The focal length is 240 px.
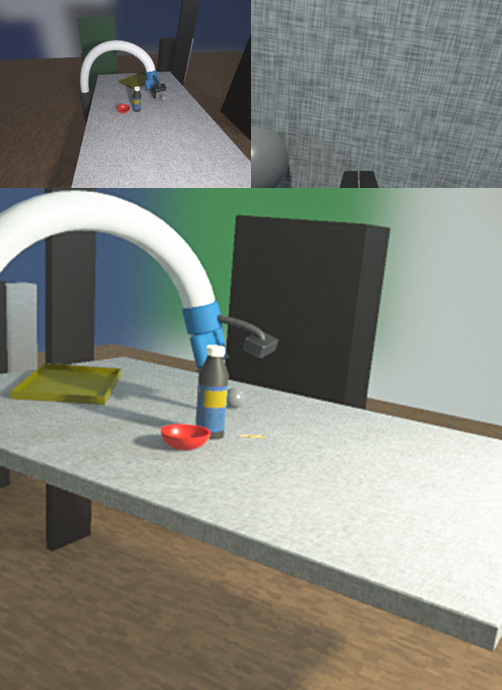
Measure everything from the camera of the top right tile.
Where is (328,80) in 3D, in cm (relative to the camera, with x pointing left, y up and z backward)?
(2.9, 0.8, -14.3)

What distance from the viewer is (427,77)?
140mm

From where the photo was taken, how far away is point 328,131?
15.2cm

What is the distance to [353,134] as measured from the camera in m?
0.152

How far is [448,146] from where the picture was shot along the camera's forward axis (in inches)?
5.96

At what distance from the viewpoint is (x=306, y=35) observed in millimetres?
136

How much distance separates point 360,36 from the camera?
136 mm

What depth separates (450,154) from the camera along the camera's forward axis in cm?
15.3

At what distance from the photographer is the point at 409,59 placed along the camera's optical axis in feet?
0.453

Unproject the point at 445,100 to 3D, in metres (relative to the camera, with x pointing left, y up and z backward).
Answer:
(-0.040, -0.004, -0.144)

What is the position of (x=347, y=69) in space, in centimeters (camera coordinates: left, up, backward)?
(1.8, 1.5, -14.1)

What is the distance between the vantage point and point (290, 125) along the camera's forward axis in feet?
0.497
